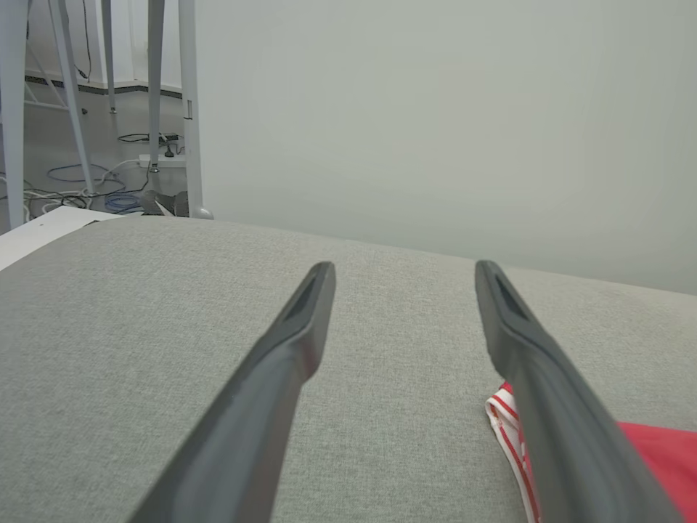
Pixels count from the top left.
Relative to the camera, pixel [588, 151] sits at a depth of 0.60 m.
In the real scene, pixel [655, 350] and pixel [588, 151] are separated by 0.40 m, point to point.
Between pixel [510, 450] and pixel [258, 376], the greater distance from the camera belongs to pixel [510, 450].
Between pixel [202, 272] and pixel [41, 205], the one closer to the camera is pixel [202, 272].
Depth-wise, of pixel [655, 350] and pixel [90, 131], the nearer is pixel [655, 350].
